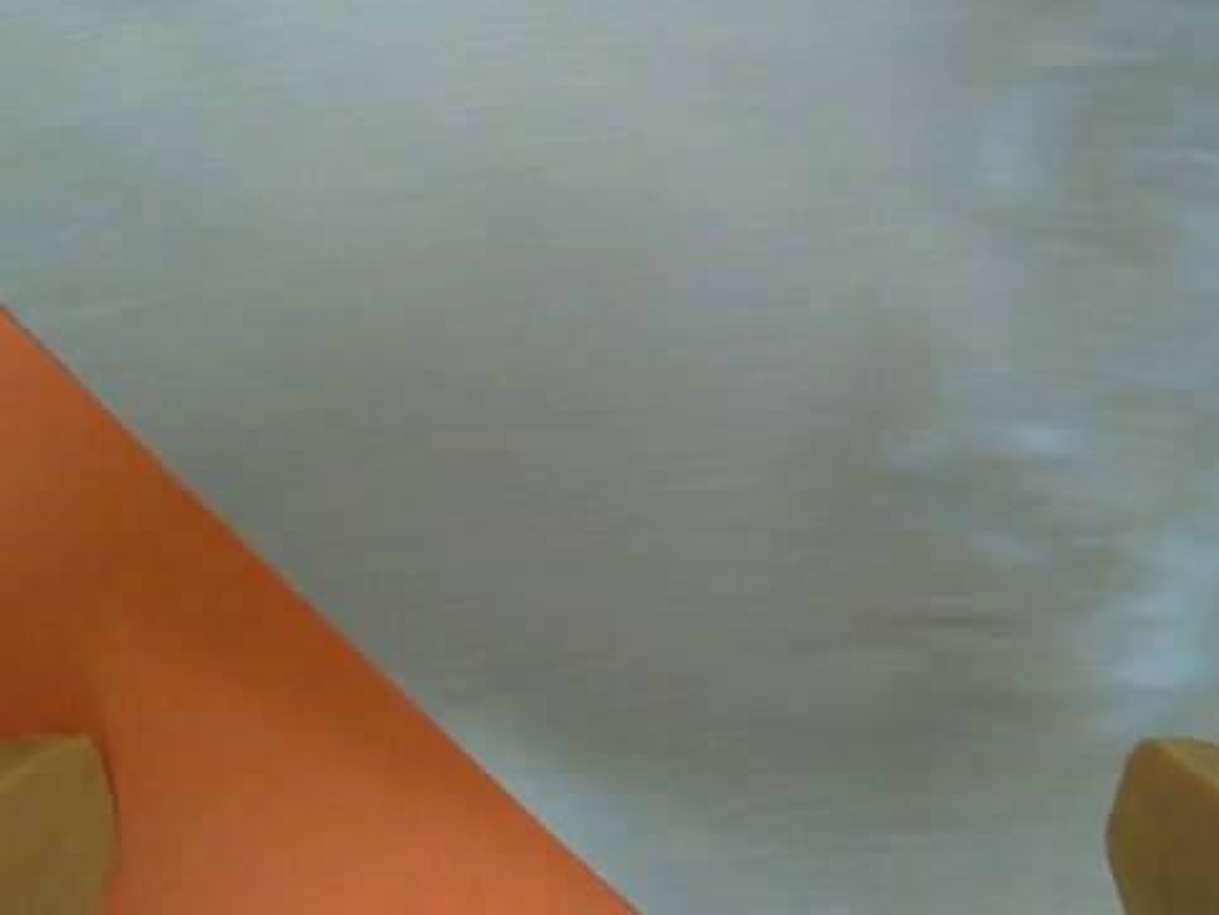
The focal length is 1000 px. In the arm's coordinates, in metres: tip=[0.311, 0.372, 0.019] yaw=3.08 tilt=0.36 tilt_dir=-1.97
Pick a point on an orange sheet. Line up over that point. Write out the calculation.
Orange sheet: at (8, 569)
Spot straight below the gripper: (602, 759)
Error right in the image ≈ -0.052 m
Error up in the image ≈ 0.022 m
Image right, in the arm's axes = (cos(yaw), sin(yaw)) = (cos(3.08), sin(3.08)) = (-0.998, 0.062)
Image up, in the arm's axes = (-sin(yaw), cos(yaw)) = (-0.062, -0.998)
Move = error right × image right + error up × image up = -0.052 × (-0.998, 0.062) + 0.022 × (-0.062, -0.998) = (0.051, -0.025) m
Target = tip + move = (0.311, 0.372) + (0.051, -0.025) = (0.362, 0.347) m
Distance to move = √(0.051² + (-0.025)²) = 0.057 m
Already lined up (within 0.02 m)? 0.057 ≥ 0.02, so no
